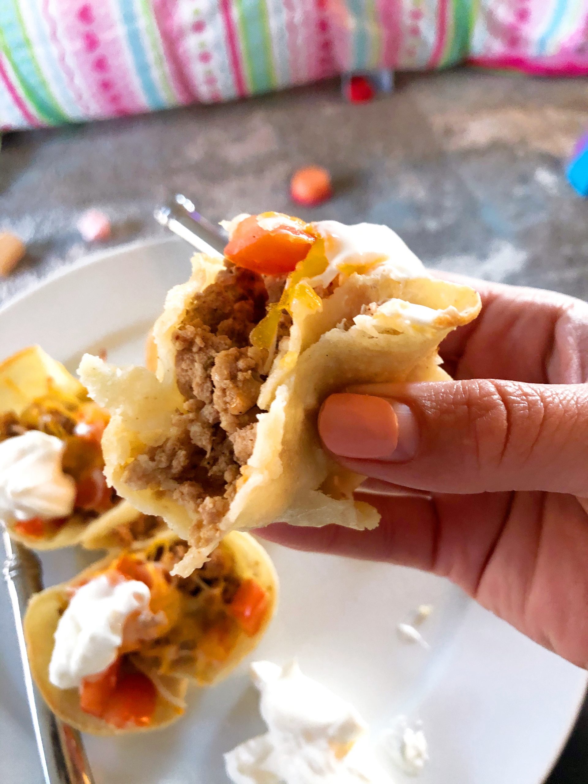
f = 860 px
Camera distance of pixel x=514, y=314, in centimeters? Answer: About 21.7 cm.
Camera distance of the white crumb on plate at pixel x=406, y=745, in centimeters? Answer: About 20.7 cm.
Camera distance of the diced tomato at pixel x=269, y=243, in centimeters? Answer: About 15.1 cm.
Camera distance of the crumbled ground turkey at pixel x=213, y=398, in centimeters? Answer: About 15.0 cm.
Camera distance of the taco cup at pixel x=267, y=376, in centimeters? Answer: About 15.3 cm.
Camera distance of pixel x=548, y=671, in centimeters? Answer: About 20.4 cm.
